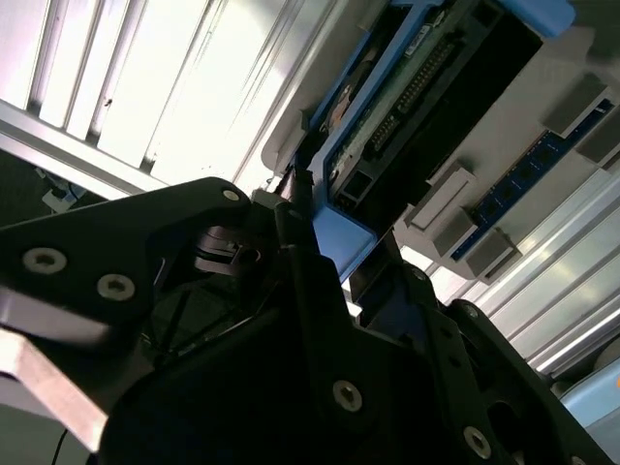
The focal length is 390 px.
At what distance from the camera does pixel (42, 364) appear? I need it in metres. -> 0.063 metres or so.
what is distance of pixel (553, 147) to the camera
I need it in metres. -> 0.245 metres or so.
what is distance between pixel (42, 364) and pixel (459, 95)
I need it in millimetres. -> Best guess: 112 millimetres.
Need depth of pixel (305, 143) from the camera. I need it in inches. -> About 9.2 inches.
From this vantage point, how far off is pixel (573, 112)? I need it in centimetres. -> That's 23.3 centimetres.
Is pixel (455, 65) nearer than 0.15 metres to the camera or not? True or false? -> True.
